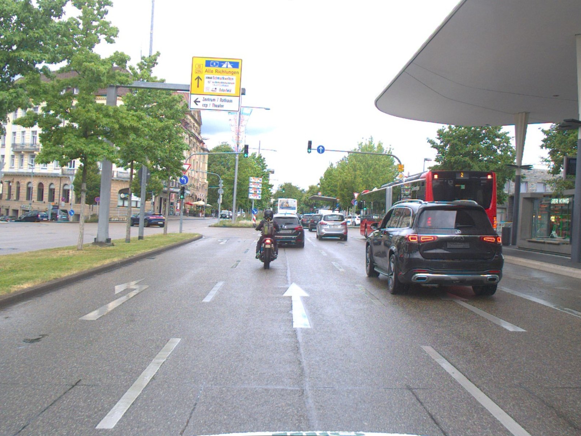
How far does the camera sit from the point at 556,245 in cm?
2465

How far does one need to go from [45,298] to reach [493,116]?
29.1 meters

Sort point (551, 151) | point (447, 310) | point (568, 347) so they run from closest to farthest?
1. point (568, 347)
2. point (447, 310)
3. point (551, 151)

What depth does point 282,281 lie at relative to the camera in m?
13.3

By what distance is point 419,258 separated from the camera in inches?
410

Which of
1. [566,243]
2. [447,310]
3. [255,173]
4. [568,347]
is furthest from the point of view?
[255,173]

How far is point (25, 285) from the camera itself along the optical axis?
10.7m

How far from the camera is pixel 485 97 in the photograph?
28721 millimetres

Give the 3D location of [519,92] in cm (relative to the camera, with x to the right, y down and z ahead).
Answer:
(1072, -558, 2746)

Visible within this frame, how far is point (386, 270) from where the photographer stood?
43.3ft

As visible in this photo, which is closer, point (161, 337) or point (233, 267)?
point (161, 337)

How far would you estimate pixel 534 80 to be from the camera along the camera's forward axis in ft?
82.2

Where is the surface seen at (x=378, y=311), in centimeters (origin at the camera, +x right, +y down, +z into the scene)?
(142, 145, 950)

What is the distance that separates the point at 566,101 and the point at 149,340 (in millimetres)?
27156

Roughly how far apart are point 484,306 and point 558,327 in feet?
5.96

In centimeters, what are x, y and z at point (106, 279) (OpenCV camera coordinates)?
(-412, 133, 1314)

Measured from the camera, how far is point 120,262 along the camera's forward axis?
15795 mm

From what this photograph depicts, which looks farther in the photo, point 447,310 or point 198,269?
point 198,269

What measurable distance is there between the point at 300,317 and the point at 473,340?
2.69 m

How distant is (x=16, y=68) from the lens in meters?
13.4

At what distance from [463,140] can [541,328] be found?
48232mm

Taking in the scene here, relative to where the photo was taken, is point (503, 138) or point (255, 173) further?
point (255, 173)

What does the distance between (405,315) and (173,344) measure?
13.0ft
